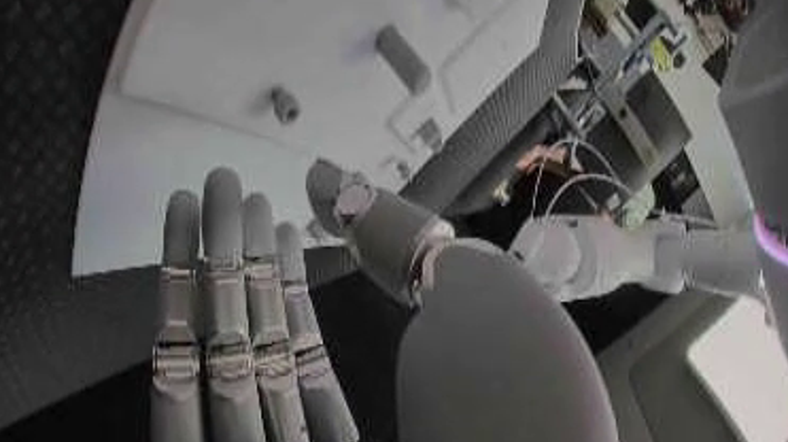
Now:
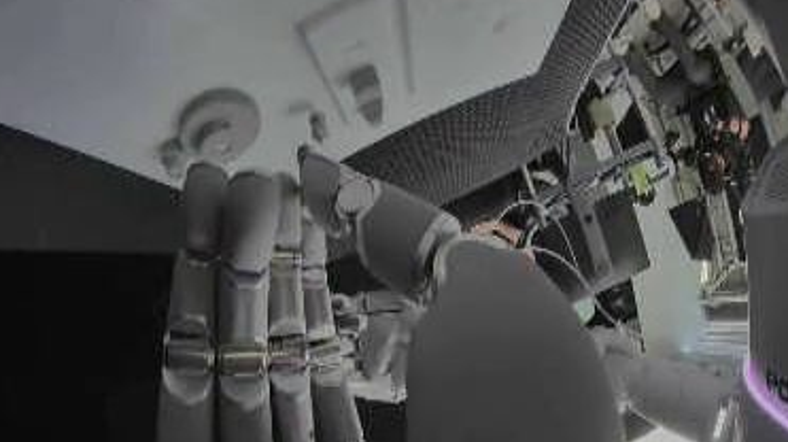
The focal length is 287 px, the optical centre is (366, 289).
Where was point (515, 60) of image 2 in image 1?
[520, 51]
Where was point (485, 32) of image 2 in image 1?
[495, 54]
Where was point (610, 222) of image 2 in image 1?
[644, 108]
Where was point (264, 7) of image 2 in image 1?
[368, 125]
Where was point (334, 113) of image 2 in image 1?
[407, 153]
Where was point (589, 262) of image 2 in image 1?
[633, 156]
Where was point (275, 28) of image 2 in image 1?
[373, 131]
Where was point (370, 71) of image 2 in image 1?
[428, 119]
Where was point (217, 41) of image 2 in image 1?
[343, 154]
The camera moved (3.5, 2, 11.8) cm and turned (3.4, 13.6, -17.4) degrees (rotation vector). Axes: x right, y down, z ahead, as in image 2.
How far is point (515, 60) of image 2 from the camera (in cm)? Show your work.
In image 1: (520, 51)
Lens distortion: too large to triangulate
Depth by eye ≈ 24.4 cm
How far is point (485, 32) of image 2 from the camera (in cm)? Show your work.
In image 1: (495, 54)
Lens distortion: too large to triangulate
Depth by eye ≈ 19.6 cm
